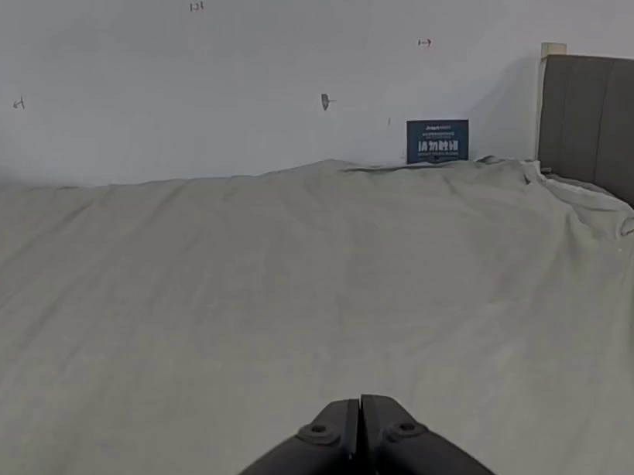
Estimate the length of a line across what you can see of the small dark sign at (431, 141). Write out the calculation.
Real size: about 17.4 cm
Endpoints: (407, 142), (467, 141)
Size in pixels = sqrt((467 - 407)^2 + (142 - 141)^2) = 60 px
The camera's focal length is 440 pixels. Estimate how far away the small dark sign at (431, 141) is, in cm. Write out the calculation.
Distance = focal length * real size / size in pixels = 440 * 17.4 / 60 = 127.6 cm
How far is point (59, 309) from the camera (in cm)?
49.6
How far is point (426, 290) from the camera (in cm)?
54.9
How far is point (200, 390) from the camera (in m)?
0.39
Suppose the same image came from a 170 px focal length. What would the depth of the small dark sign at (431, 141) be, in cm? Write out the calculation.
Distance = focal length * real size / size in pixels = 170 * 17.4 / 60 = 49.3 cm
